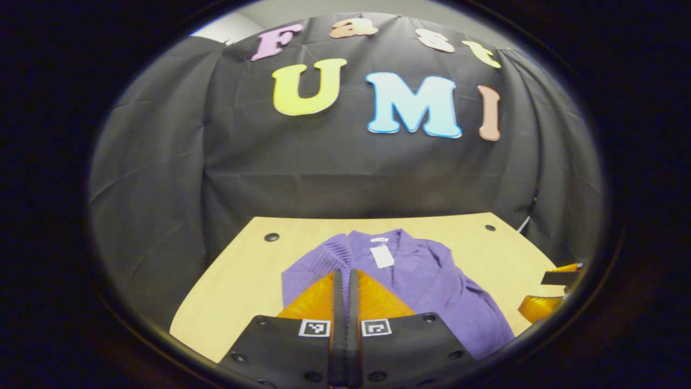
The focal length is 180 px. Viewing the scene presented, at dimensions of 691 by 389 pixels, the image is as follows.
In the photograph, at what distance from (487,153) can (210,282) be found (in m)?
1.226

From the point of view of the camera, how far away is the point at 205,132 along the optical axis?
74.1cm

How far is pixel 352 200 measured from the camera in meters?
0.782

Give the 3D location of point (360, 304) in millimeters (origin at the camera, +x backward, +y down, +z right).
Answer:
(-89, 76, 10)

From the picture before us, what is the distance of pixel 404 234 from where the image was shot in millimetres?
560

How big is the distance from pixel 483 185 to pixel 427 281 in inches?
25.88

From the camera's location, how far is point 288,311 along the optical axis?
78 millimetres

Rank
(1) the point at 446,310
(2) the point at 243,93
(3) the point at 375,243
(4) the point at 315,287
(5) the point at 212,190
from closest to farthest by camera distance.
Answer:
1. (4) the point at 315,287
2. (1) the point at 446,310
3. (3) the point at 375,243
4. (2) the point at 243,93
5. (5) the point at 212,190

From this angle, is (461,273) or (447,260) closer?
(461,273)

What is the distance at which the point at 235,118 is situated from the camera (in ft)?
2.331

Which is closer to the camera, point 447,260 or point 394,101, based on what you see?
point 447,260

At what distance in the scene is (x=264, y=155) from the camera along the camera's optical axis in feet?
2.501

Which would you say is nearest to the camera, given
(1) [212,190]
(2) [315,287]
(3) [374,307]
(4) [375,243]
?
(3) [374,307]

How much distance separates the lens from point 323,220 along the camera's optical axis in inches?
28.66

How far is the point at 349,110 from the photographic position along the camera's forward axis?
644mm

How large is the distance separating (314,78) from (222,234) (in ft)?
4.179

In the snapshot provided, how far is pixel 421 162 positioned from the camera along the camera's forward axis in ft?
2.190

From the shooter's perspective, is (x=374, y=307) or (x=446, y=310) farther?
(x=446, y=310)

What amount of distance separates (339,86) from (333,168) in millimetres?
426

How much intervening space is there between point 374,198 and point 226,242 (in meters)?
1.132

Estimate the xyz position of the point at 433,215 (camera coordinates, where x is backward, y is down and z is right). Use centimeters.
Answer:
(-75.8, 9.3, 43.1)

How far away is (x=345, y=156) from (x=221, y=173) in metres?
0.746

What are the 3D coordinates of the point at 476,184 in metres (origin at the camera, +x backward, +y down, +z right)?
(-0.666, -0.080, 0.648)
